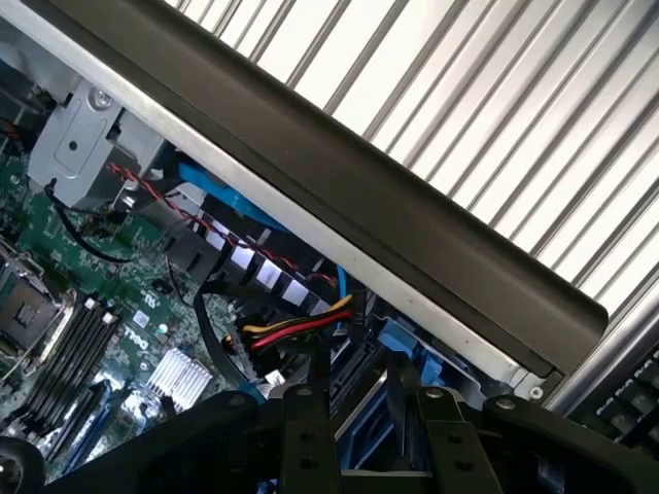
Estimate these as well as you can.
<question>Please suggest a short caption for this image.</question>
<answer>Robot gripper over an open computer</answer>
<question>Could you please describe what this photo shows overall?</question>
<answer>The photo looks into an open desktop computer, with a green circuit board, several cables and some blue plastic parts visible. A dark panel edge runs diagonally across the view, with a bright ribbed surface beyond it at the upper right. Black gripper parts reach in from the bottom edge.</answer>
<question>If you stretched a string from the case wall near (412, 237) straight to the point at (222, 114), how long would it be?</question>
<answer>9.5 cm</answer>
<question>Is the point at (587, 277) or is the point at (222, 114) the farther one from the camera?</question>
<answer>the point at (587, 277)</answer>
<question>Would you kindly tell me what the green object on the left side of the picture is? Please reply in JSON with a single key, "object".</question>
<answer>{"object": "circuit board"}</answer>
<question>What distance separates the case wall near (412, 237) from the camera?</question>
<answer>16.4 cm</answer>
